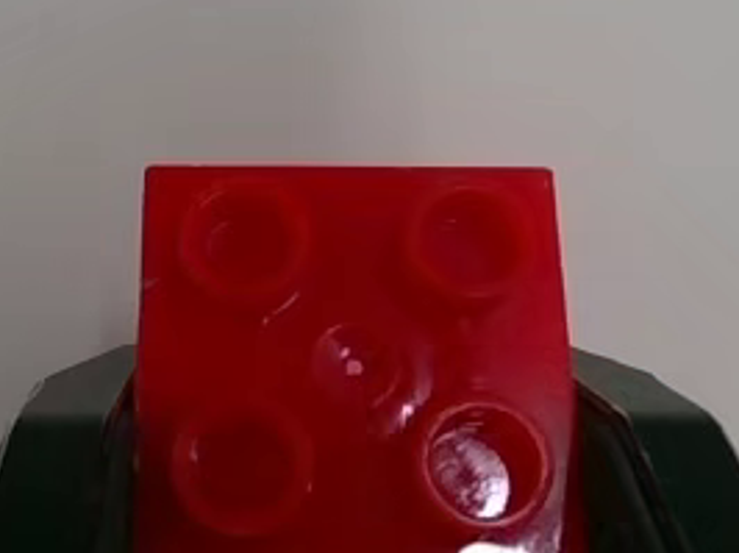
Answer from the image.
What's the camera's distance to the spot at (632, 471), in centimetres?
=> Around 7.3 cm.
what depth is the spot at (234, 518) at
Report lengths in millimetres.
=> It's about 73 mm away.
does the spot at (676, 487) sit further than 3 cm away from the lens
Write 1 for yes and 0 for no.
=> 1
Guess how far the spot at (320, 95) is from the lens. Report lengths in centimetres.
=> Depth: 13.0 cm.
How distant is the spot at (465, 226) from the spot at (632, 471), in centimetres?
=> My estimate is 2.1 cm.
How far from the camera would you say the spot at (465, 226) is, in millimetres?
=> Its depth is about 83 mm.
